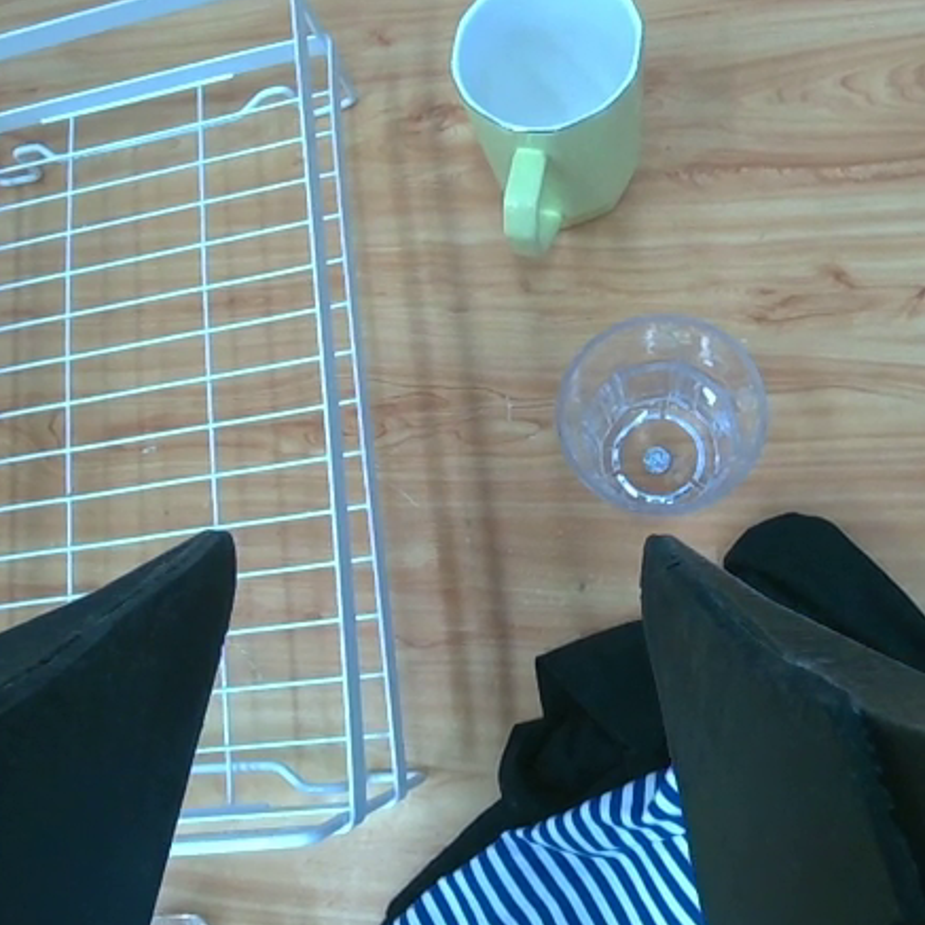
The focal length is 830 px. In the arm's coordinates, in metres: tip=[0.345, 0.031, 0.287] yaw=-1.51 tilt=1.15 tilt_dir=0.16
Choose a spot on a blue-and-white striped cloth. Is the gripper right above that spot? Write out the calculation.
Blue-and-white striped cloth: pixel (591, 885)
Where the gripper would land: (571, 631)
Error right in the image ≈ 0.008 m
Error up in the image ≈ -0.108 m
Image right, in the arm's axes = (cos(yaw), sin(yaw)) = (cos(-1.51), sin(-1.51)) = (0.061, -0.998)
Image up, in the arm's axes = (-sin(yaw), cos(yaw)) = (0.998, 0.061)
Move = error right × image right + error up × image up = 0.008 × (0.061, -0.998) + (-0.108) × (0.998, 0.061) = (-0.107, -0.015) m
New position = tip + move = (0.345, 0.031) + (-0.107, -0.015) = (0.238, 0.016) m
Length of the move = √((-0.107)² + (-0.015)²) = 0.108 m
Lined up (within 0.02 m)? 0.108 ≥ 0.02, so no
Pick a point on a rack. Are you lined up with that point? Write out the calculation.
Rack: pixel (140, 346)
Where the gripper would land: (571, 631)
Error right in the image ≈ -0.253 m
Error up in the image ≈ 0.171 m
Image right, in the arm's axes = (cos(yaw), sin(yaw)) = (cos(-1.51), sin(-1.51)) = (0.061, -0.998)
Image up, in the arm's axes = (-sin(yaw), cos(yaw)) = (0.998, 0.061)
Move = error right × image right + error up × image up = -0.253 × (0.061, -0.998) + 0.171 × (0.998, 0.061) = (0.155, 0.263) m
New position = tip + move = (0.345, 0.031) + (0.155, 0.263) = (0.500, 0.294) m
Length of the move = √(0.155² + 0.263²) = 0.305 m
Lined up (within 0.02 m)? 0.305 ≥ 0.02, so no
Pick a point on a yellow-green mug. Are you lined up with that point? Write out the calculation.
Yellow-green mug: pixel (549, 41)
Where the gripper would land: (571, 631)
Error right in the image ≈ 0.008 m (as if seen from straight overhead; perspective puts the point's pixel left of the landing spot)
Error up in the image ≈ 0.265 m
Image right, in the arm's axes = (cos(yaw), sin(yaw)) = (cos(-1.51), sin(-1.51)) = (0.061, -0.998)
Image up, in the arm's axes = (-sin(yaw), cos(yaw)) = (0.998, 0.061)
Move = error right × image right + error up × image up = 0.008 × (0.061, -0.998) + 0.265 × (0.998, 0.061) = (0.265, 0.008) m
New position = tip + move = (0.345, 0.031) + (0.265, 0.008) = (0.610, 0.039) m
Length of the move = √(0.265² + 0.008²) = 0.265 m
Lined up (within 0.02 m)? 0.265 ≥ 0.02, so no
